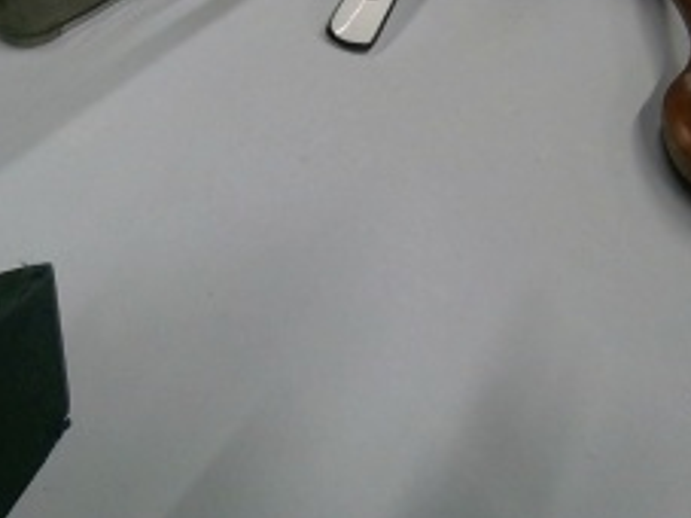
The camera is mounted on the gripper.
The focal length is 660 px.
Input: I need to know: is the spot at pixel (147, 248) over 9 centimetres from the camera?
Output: Yes
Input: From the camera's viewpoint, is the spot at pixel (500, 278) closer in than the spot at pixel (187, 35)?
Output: Yes
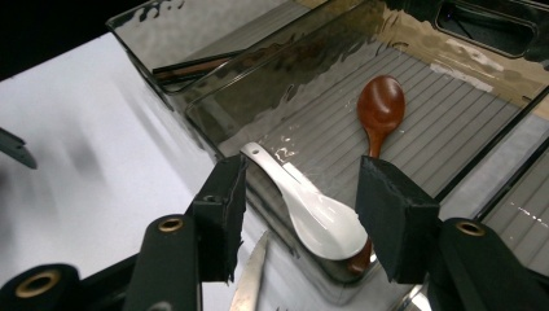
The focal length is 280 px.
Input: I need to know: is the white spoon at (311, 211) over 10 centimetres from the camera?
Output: Yes
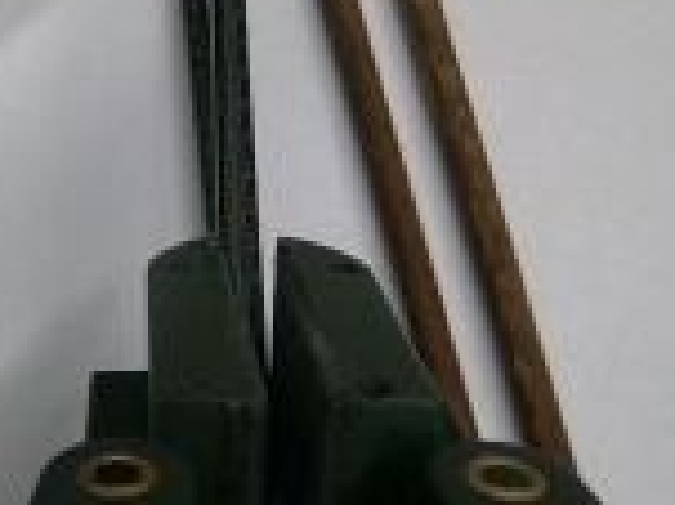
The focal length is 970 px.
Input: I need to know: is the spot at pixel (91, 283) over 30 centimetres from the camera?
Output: No
